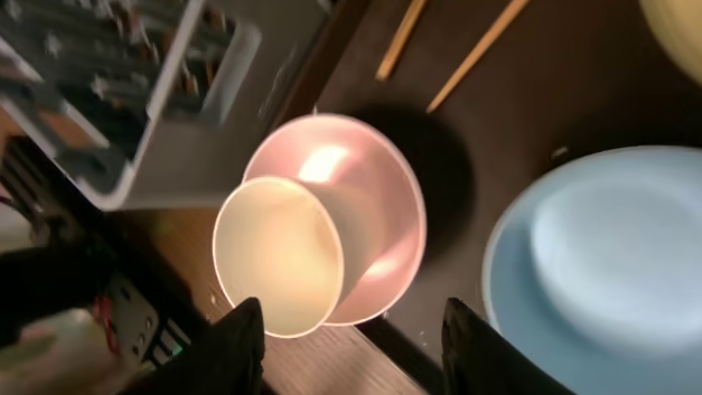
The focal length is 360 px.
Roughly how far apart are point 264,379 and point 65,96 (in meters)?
0.274

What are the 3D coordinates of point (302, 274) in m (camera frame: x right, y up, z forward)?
(-0.025, -0.040, 0.187)

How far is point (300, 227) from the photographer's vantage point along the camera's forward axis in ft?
0.632

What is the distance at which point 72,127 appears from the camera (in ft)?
0.828

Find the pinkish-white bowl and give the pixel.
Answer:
(378, 209)

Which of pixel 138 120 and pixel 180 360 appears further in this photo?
pixel 138 120

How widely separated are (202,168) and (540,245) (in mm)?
209

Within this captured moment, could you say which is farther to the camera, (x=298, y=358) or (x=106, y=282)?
(x=106, y=282)

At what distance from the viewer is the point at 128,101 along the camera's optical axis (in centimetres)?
22.9

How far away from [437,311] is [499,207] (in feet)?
0.251

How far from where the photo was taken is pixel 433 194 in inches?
8.88

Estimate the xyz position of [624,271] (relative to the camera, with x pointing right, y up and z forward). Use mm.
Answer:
(141, -38, 187)

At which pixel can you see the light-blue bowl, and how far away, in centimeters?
(609, 265), 18.9 centimeters

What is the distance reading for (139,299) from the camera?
12.38 inches

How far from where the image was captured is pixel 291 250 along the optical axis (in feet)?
0.626

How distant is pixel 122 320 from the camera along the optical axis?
0.321 meters

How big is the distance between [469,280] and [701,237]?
111mm

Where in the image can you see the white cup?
(278, 254)

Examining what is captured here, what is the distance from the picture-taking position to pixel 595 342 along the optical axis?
0.630 feet

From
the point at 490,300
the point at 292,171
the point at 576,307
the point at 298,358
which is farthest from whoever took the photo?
the point at 298,358
